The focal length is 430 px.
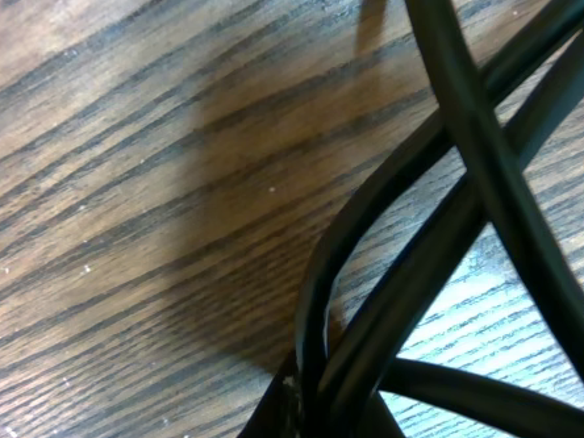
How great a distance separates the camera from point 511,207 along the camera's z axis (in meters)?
0.07

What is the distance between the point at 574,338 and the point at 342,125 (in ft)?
0.18

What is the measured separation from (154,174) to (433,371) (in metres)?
0.07

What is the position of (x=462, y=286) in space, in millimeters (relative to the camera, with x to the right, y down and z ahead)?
(36, 14, 88)

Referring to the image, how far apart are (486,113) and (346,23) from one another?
0.092 feet

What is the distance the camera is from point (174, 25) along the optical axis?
7.4 cm

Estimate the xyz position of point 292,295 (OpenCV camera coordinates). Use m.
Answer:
(0.000, 0.016, 0.090)

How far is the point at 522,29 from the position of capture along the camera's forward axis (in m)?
0.07

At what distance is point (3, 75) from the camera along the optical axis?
0.256 ft

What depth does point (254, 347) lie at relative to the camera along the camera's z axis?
0.10 metres

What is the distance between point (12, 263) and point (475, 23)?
99 mm

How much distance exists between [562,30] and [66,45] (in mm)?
83

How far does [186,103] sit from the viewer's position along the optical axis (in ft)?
0.26

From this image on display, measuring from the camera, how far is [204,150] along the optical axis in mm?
81

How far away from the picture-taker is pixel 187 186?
8.3cm

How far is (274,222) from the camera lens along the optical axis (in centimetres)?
8.5

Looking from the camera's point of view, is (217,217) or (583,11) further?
(217,217)

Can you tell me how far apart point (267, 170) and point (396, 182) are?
0.02 meters

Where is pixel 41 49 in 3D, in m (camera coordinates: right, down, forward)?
(-0.042, -0.029, 0.076)
